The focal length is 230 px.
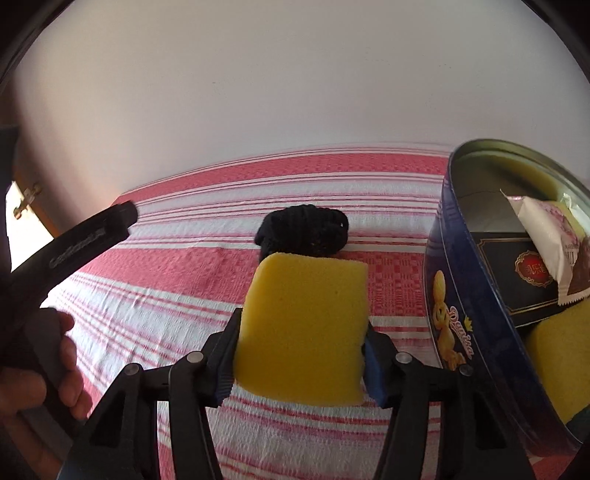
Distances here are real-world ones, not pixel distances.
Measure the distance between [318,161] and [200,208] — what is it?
6.64 inches

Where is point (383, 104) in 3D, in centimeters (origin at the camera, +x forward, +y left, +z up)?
(25.5, -12.0, 20.9)

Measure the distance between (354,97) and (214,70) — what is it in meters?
0.207

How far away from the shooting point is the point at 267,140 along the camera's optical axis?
0.328 metres

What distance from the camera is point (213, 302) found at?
0.173 m

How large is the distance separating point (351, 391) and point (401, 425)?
0.039 m

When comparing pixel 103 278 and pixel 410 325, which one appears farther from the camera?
pixel 103 278

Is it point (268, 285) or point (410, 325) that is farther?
point (410, 325)

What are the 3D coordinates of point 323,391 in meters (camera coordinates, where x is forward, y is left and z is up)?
(0.081, -0.011, -0.057)

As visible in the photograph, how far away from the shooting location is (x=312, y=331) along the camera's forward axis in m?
0.092

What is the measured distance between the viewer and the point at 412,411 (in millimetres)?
49

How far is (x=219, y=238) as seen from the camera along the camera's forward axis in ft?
0.738

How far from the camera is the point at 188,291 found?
0.185 meters

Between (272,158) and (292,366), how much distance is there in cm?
31.1

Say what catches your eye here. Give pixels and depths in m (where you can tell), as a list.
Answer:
- yellow sponge (306, 325): 0.093 m
- round blue tin (454, 307)

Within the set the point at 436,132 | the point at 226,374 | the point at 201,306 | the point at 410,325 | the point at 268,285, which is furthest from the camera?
the point at 436,132

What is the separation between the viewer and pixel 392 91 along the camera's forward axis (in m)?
0.235

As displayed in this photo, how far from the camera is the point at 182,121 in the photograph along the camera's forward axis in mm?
304
